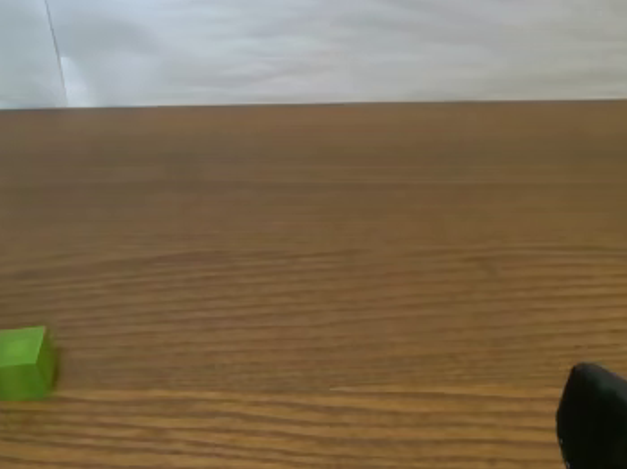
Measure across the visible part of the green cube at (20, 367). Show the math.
Physical size ≈ 3.7 cm
Edges: (20, 328), (20, 400)
Size in the image = 400 - 328 = 72 px
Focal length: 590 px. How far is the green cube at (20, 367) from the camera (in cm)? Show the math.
Distance from the camera = focal length × physical size / size in the image = 590 × 3.7 / 72 = 30.3 cm
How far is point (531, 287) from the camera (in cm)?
37.6
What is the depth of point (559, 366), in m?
0.320
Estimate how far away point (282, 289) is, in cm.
38.1
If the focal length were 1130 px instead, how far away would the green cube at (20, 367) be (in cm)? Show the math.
Distance from the camera = focal length × physical size / size in the image = 1130 × 3.7 / 72 = 58.1 cm
